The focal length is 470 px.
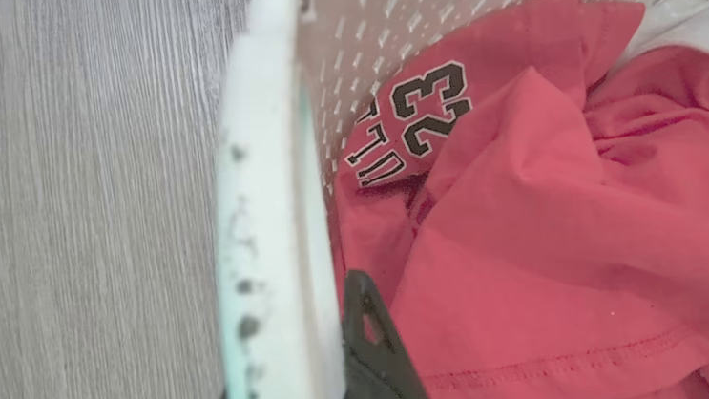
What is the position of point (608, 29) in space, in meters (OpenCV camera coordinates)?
(0.096, -0.065, 0.180)

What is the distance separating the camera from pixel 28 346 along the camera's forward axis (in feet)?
0.94

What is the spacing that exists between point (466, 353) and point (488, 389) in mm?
13

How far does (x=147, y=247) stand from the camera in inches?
11.99

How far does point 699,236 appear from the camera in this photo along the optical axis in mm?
137

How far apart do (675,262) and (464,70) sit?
0.09m

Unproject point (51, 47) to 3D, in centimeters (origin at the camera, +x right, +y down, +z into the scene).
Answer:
(-21.1, -10.6, 31.6)

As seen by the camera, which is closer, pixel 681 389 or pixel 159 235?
pixel 681 389

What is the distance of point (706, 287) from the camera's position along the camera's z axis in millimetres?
139

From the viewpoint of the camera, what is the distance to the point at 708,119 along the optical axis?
181 mm

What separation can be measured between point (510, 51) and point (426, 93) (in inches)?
1.32

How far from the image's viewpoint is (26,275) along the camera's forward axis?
0.957 ft

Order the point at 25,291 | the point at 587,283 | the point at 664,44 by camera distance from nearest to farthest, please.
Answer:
the point at 587,283
the point at 664,44
the point at 25,291

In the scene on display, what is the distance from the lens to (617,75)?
0.19 metres

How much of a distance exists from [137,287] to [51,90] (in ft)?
0.49

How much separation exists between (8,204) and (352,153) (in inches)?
10.18

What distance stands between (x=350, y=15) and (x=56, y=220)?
0.867 ft

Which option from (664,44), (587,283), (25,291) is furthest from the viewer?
(25,291)

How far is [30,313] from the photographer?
289 mm

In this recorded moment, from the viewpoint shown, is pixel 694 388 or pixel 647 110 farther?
pixel 647 110

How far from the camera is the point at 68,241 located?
0.30m

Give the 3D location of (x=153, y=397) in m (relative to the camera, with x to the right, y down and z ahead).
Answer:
(-0.132, 0.129, 0.291)
